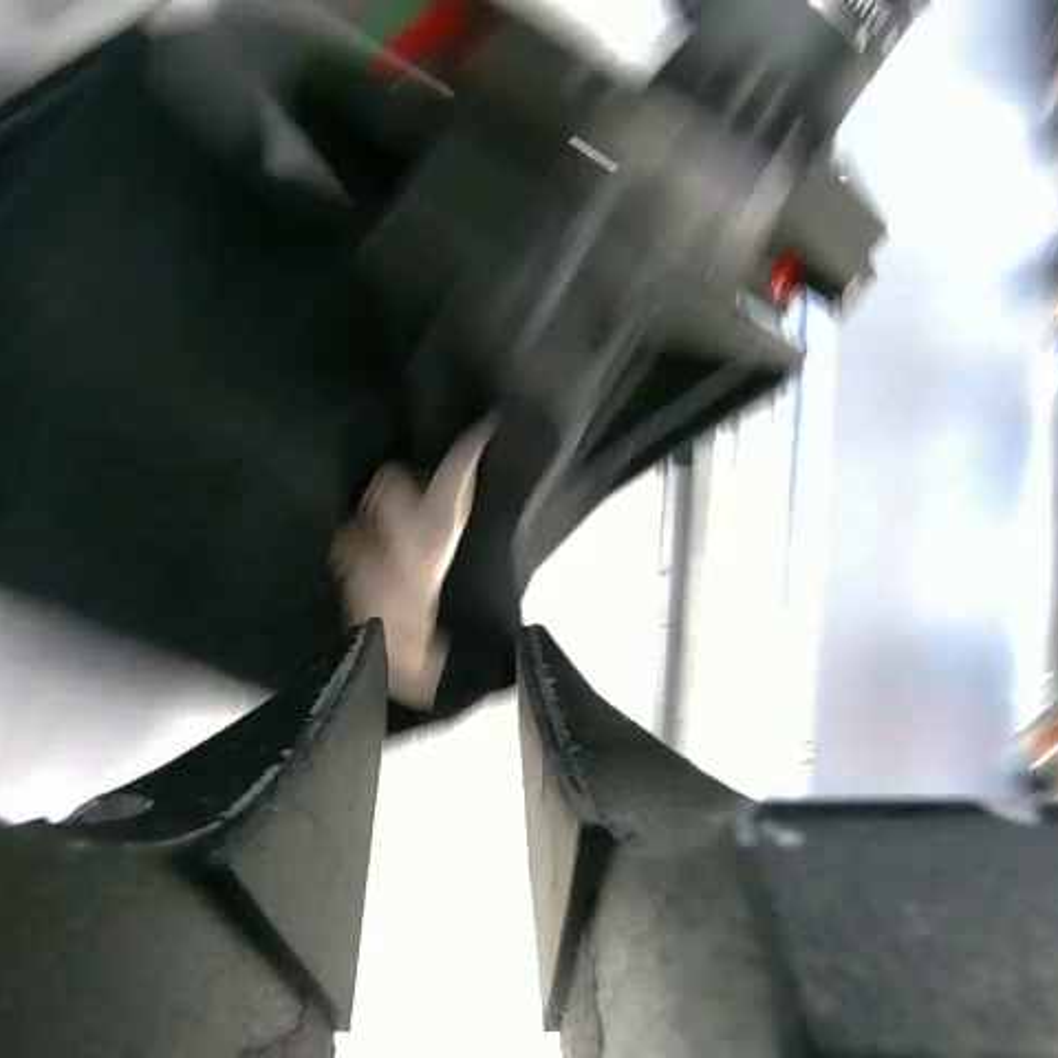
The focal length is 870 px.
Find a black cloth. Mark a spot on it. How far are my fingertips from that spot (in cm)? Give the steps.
Where the fingertips would meet: at (455, 639), depth ≈ 14.9 cm
Black cloth: at (95, 353), depth ≈ 15.2 cm
Ahead = object depth - fingertip depth = 15.2 - 14.9 = 0.3 cm
Right of the fingertips ≈ -6.4 cm
Down from the fingertips ≈ -5.0 cm
Distance = √(ahead² + right² + down²) = √(0.3² + (-6.4)² + (-5.0)²) = 8.1 cm
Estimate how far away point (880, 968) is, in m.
0.03
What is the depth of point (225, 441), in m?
0.17
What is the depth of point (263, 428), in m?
0.17
